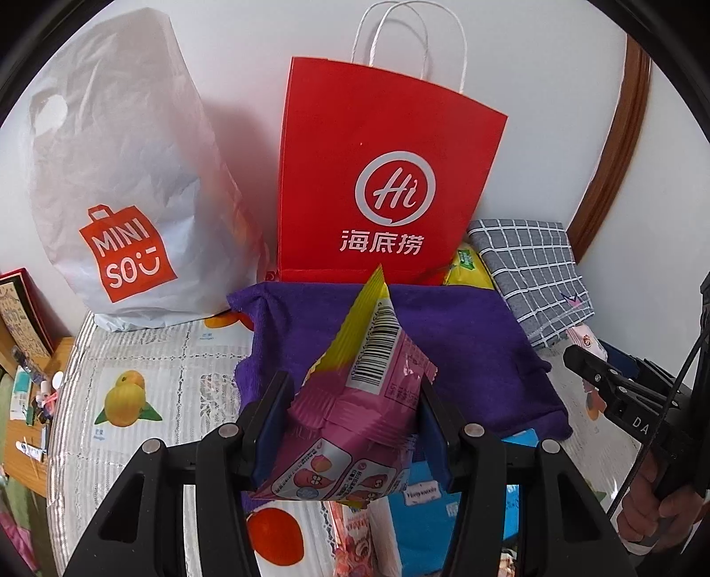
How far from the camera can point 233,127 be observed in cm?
25.0

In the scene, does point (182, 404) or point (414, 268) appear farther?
point (414, 268)

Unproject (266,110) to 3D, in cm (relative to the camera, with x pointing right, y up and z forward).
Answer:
(-9.9, 23.2, 24.7)

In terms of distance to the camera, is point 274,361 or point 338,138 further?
point 274,361

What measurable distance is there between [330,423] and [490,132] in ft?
0.980

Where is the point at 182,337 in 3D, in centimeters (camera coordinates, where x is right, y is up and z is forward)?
(-18.7, -3.2, 26.3)

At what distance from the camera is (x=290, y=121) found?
179mm

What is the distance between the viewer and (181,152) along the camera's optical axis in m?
0.148

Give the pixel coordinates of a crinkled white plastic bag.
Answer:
[120, 169]

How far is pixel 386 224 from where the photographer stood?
0.277 m

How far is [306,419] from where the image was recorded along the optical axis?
0.275 feet

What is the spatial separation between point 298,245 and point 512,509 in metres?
0.313

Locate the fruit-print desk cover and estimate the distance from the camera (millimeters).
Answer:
[147,377], 219 millimeters

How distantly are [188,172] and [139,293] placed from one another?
13.2cm

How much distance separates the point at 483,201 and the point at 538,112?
0.701 feet

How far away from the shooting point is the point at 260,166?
0.978ft

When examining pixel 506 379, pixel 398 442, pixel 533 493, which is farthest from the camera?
pixel 506 379

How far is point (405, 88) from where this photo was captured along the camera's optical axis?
0.568 feet

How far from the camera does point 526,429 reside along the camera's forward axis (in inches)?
7.64
